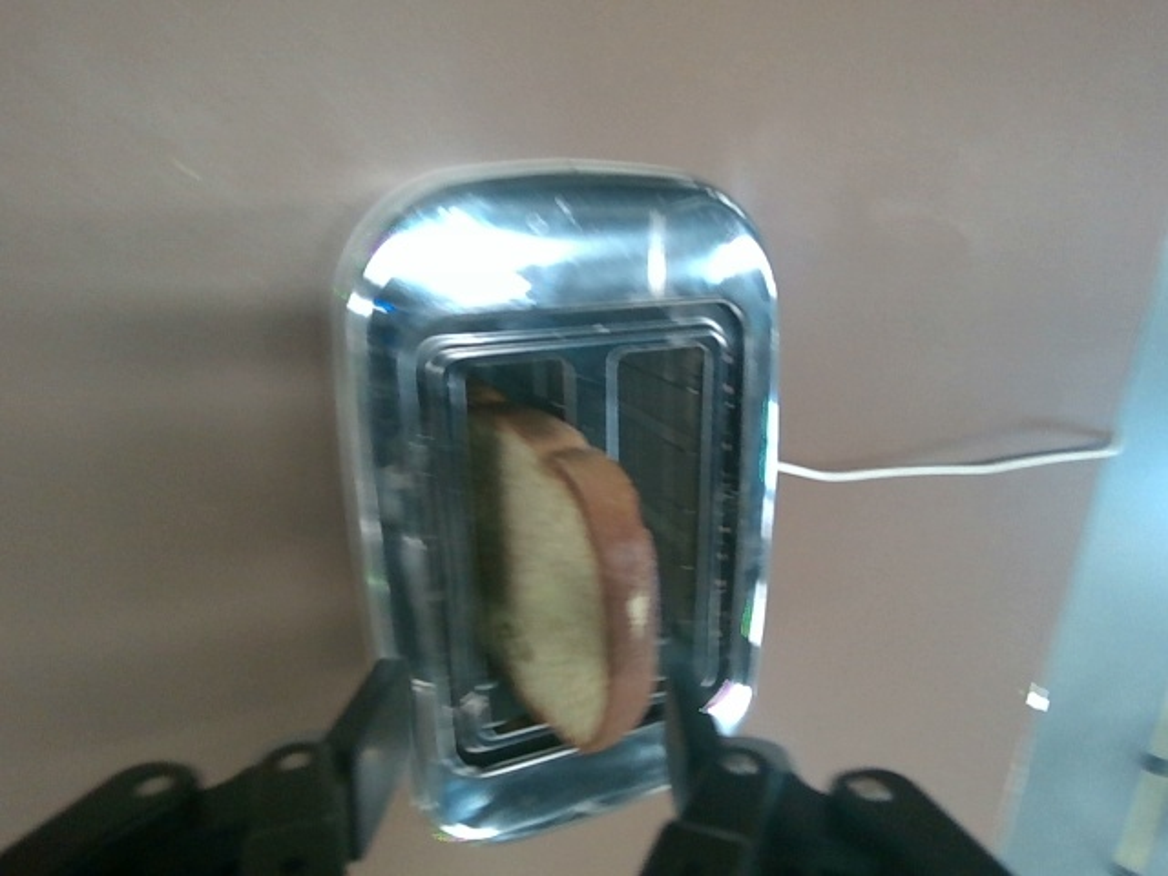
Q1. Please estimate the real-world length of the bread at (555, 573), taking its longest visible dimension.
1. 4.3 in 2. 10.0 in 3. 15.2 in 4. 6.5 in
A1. 1.

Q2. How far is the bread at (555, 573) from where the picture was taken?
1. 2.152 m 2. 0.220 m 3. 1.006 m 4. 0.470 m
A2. 2.

